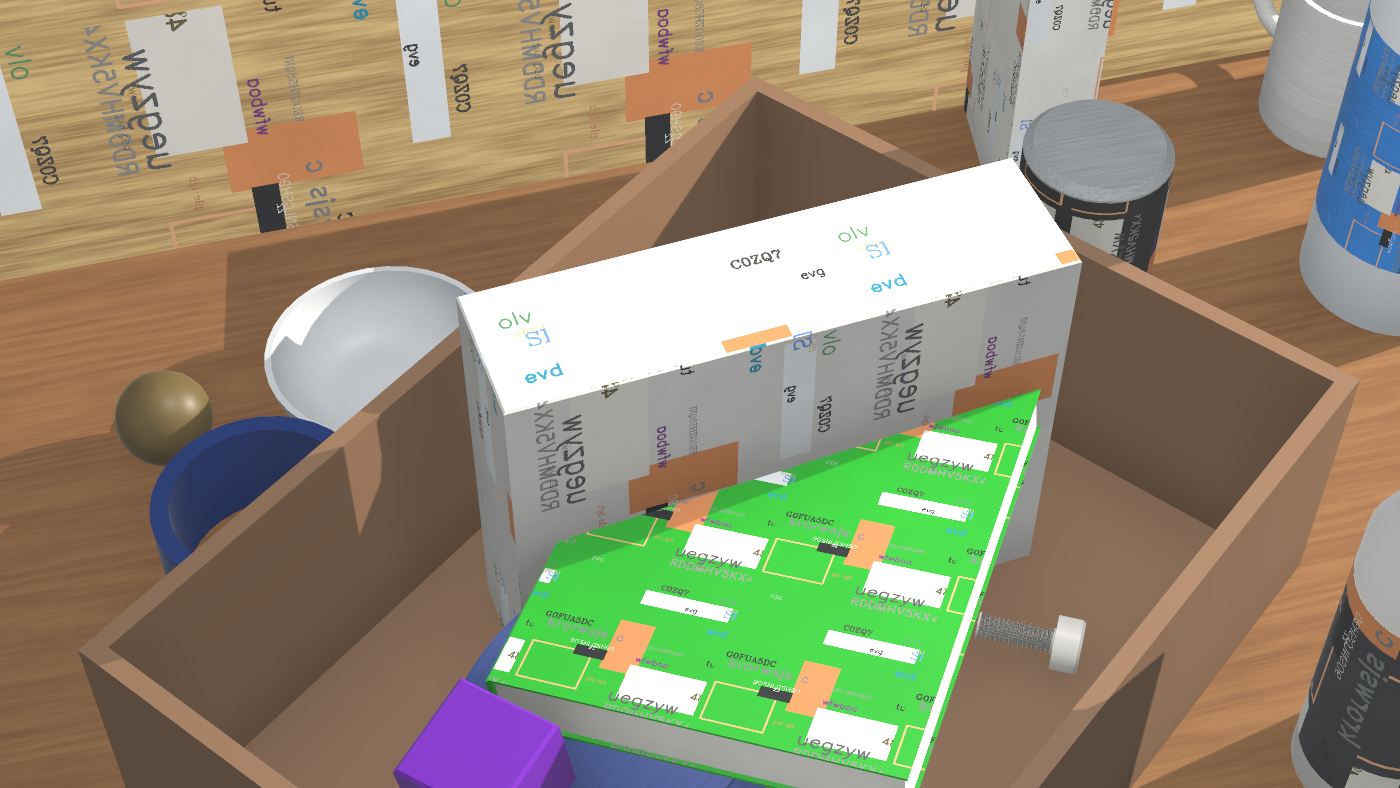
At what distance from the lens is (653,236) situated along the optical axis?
0.991 m

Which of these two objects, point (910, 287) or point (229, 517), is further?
point (229, 517)

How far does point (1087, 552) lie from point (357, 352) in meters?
0.350

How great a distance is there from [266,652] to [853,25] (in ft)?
2.297

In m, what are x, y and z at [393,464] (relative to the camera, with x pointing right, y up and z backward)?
(-0.123, -0.028, -0.902)

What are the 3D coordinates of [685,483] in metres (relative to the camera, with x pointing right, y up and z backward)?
(-0.006, -0.034, -0.857)

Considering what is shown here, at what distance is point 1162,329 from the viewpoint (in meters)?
0.933

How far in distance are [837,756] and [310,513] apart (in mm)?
233

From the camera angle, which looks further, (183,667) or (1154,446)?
(1154,446)

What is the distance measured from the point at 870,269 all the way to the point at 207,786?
306 mm

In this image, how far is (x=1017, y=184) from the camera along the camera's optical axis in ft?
2.862

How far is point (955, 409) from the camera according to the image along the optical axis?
883mm

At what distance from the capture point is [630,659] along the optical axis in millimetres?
812

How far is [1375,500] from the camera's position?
1.003m

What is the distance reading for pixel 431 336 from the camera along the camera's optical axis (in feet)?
3.474

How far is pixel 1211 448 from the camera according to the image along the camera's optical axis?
37.72 inches

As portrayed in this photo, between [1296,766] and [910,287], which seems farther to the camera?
[1296,766]
